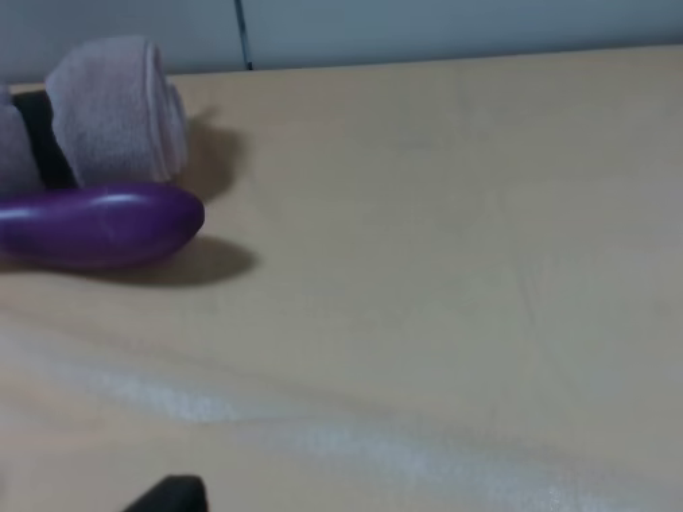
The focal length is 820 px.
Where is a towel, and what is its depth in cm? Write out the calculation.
Pixel: (116, 111)
Opposite edges: (53, 124), (181, 102)
Apparent size = √((181 − 53)² + (124 − 102)²) = 130 px
True size ≈ 7.9 cm
Distance from the camera = focal length × true size ÷ apparent size = 820 × 7.9 ÷ 130 = 49.8 cm
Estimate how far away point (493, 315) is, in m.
0.500
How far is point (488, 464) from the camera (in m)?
0.429
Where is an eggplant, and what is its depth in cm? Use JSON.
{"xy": [99, 227], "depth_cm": 48.3}
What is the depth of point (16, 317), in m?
0.501
